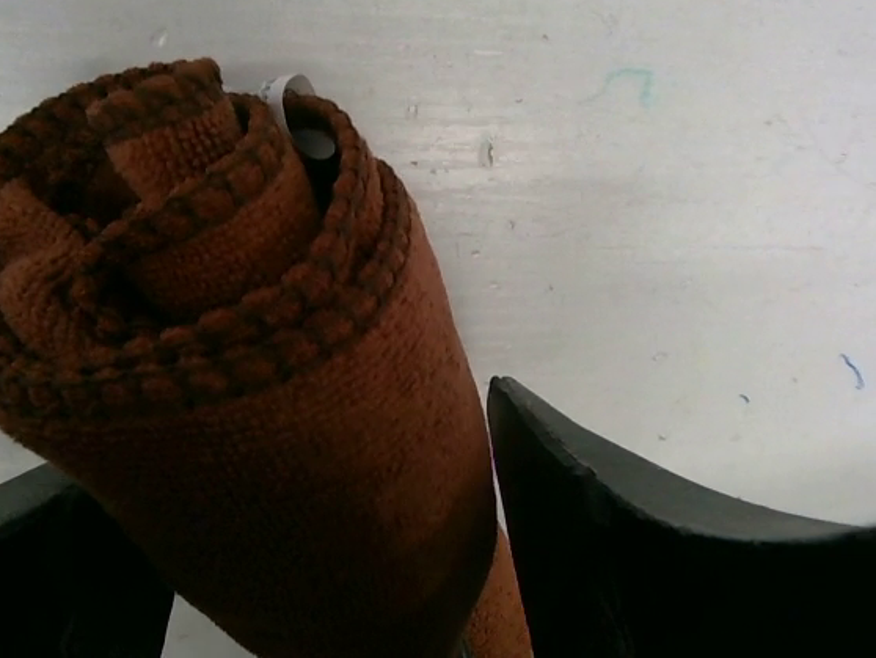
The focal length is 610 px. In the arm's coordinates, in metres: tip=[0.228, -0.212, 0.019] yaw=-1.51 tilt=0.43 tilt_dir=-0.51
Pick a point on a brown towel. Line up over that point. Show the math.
Brown towel: at (245, 344)
Going straight down, the gripper lands at: (342, 365)
Gap right in the image ≈ -0.023 m
Gap up in the image ≈ 0.049 m
Image right, in the arm's axes = (cos(yaw), sin(yaw)) = (cos(-1.51), sin(-1.51)) = (0.061, -0.998)
Image up, in the arm's axes = (-sin(yaw), cos(yaw)) = (0.998, 0.061)
Move = gap right · image right + gap up · image up = -0.023 · (0.061, -0.998) + 0.049 · (0.998, 0.061) = (0.047, 0.026) m
New position = tip + move = (0.228, -0.212) + (0.047, 0.026) = (0.275, -0.186) m
Length of the move = √(0.047² + 0.026²) = 0.054 m
Lined up to begin with (within 0.02 m)? 0.054 ≥ 0.02, so no
